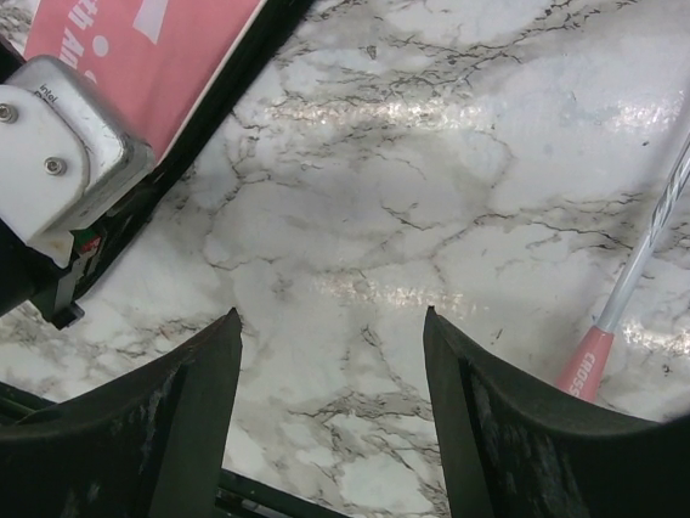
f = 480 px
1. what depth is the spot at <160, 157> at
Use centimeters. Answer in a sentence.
The range from the camera to the spot at <160, 157> is 28.8 centimeters.
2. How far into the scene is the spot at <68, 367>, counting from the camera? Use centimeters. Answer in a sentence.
The spot at <68, 367> is at a depth of 38.9 centimeters.
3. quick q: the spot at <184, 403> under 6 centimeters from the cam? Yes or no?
no
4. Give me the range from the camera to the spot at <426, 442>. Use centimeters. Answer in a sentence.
The camera sees the spot at <426, 442> at a depth of 26.7 centimeters.
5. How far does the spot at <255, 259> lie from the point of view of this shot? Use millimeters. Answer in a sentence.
The camera is separated from the spot at <255, 259> by 293 millimeters.
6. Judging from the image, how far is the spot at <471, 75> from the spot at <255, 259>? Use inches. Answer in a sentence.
The real-world distance between the spot at <471, 75> and the spot at <255, 259> is approximately 6.3 inches.
